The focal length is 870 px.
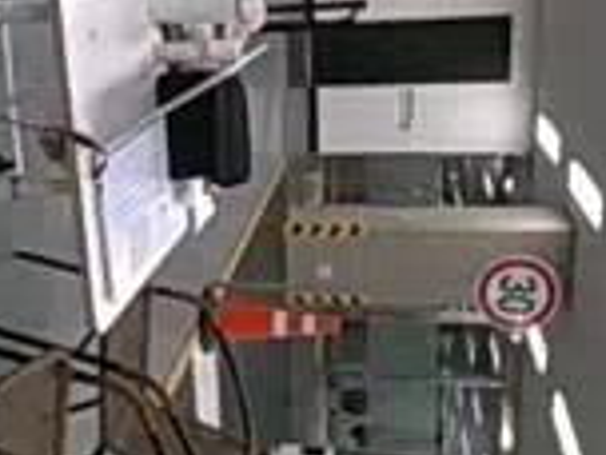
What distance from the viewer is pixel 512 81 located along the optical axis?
33.432 ft

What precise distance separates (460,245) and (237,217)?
101.35 inches

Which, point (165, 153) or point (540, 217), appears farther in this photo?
point (540, 217)

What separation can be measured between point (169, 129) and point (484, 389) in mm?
9874

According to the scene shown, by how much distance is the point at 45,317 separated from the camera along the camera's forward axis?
285.6cm

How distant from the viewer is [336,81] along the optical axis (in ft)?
34.292

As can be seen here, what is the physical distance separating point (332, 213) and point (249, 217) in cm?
175.6

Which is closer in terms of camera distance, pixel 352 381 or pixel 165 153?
pixel 165 153

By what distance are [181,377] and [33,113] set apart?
2.521m

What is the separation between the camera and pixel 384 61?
1031.4cm

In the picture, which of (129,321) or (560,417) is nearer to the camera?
(129,321)

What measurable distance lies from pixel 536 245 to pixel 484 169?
2403mm

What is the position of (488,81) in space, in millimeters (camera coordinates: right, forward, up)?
(2046, 10226, 1656)

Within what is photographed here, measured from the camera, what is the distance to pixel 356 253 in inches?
336.75

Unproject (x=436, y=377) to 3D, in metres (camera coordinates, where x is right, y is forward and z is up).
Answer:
(1.564, 10.906, -1.813)

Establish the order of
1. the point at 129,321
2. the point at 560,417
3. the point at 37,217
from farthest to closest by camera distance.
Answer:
1. the point at 560,417
2. the point at 37,217
3. the point at 129,321

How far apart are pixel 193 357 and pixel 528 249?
4.242 metres

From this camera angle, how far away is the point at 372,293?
8.642 meters

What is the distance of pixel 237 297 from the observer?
5.573m

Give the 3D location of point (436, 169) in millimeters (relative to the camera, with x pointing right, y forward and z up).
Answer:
(1539, 10689, 694)

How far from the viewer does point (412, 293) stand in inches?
338.49

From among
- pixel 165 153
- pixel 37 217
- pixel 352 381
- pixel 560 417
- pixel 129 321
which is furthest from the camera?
pixel 352 381

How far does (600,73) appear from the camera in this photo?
7436 mm
